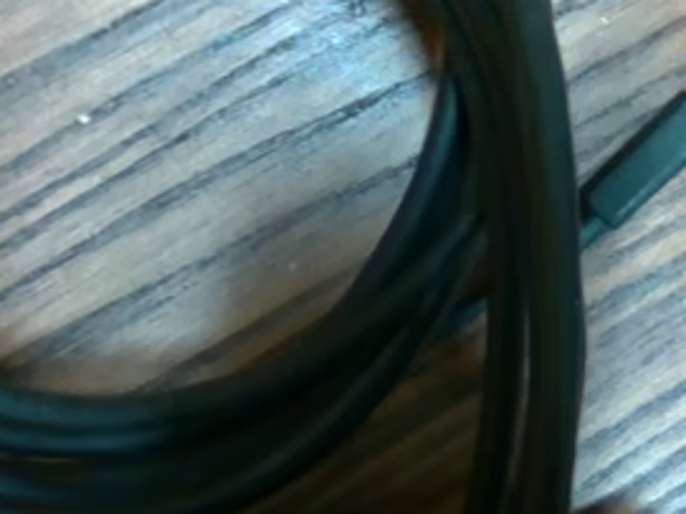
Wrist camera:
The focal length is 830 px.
Checking: how far is the point at (659, 26) from my camera right now in inches? 4.2 inches
How far is the point at (102, 105) from me, looking through this camera in inches? 4.4 inches
Tell me the distance between the point at (386, 391) and the point at (532, 355). Give it in inches. 0.8 inches
